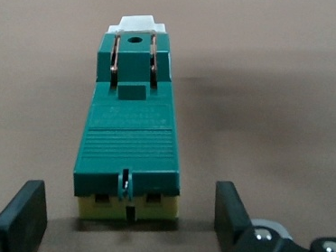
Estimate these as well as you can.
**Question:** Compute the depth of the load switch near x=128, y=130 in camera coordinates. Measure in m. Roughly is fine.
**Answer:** 0.16 meters.

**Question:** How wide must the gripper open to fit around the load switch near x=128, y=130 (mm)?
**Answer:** 43 millimeters.

